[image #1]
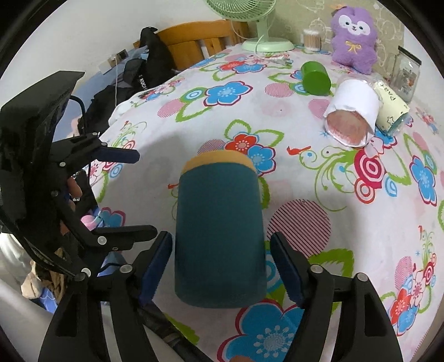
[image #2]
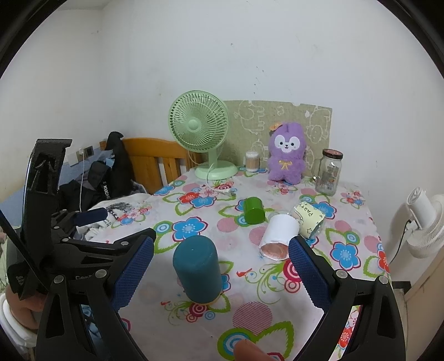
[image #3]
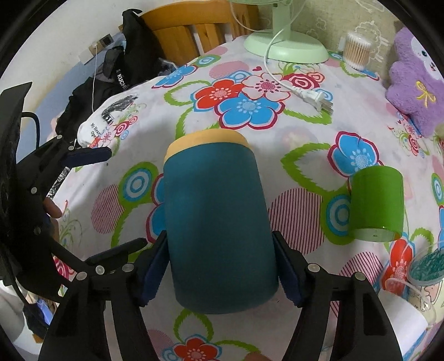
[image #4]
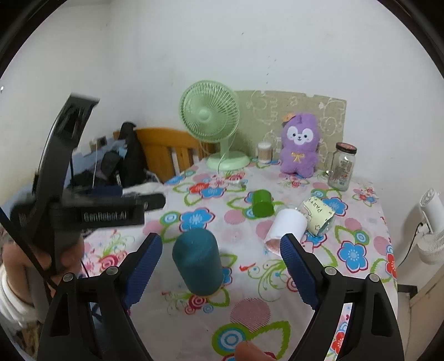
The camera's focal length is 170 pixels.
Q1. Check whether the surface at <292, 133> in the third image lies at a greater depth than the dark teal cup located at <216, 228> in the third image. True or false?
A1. True.

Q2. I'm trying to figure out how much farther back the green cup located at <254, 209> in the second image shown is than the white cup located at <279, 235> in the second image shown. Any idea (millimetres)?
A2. 102 millimetres.

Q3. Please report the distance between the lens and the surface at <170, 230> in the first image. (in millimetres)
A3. 167 millimetres.

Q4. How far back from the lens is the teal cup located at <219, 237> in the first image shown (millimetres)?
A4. 97 millimetres.

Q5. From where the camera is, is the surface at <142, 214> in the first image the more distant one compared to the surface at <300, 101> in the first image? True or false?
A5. False.

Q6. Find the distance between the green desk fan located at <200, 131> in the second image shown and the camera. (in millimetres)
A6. 520 millimetres.

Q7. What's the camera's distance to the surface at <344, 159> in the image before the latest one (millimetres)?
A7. 136 millimetres.

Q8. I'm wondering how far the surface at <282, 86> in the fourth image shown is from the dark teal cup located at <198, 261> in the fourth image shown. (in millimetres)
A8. 622 millimetres.

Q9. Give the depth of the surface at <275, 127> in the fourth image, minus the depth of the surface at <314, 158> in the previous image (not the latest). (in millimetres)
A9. 472 millimetres.

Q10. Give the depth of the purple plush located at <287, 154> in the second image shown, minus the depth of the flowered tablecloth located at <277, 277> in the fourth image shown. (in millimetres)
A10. 290 millimetres.

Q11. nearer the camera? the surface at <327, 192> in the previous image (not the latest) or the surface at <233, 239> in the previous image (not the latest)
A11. The surface at <233, 239> in the previous image (not the latest).

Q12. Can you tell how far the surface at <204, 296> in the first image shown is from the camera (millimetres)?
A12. 85 millimetres.

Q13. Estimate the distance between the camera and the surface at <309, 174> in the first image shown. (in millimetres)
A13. 161 millimetres.

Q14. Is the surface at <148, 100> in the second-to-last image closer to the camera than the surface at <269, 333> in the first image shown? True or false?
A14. False.

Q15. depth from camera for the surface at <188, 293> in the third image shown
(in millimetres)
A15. 77 millimetres.

